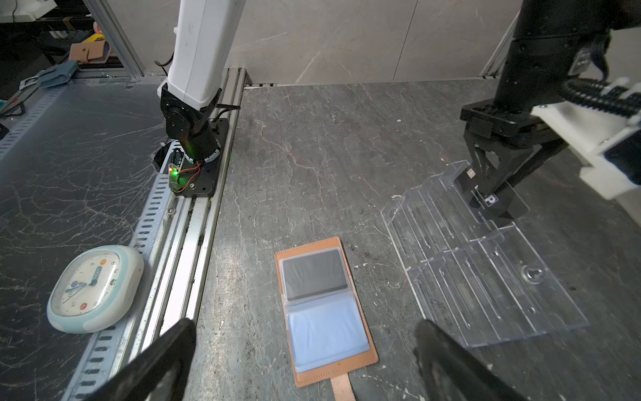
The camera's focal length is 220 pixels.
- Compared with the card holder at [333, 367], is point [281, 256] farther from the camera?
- Yes
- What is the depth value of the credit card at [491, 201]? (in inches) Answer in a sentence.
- The distance from the camera to the credit card at [491, 201] is 11.1 in.
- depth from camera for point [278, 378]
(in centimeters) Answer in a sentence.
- The camera sees point [278, 378] at a depth of 26.9 cm.
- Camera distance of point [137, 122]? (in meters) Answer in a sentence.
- Seen from the camera, point [137, 122] lies at a depth of 0.520 m.
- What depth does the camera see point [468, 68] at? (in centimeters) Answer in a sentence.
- Measured from the camera, point [468, 68] is 66.5 cm away.
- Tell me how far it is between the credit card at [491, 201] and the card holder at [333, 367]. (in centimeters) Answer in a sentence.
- As the crow flies, the credit card at [491, 201] to the card holder at [333, 367] is 27.5 cm.
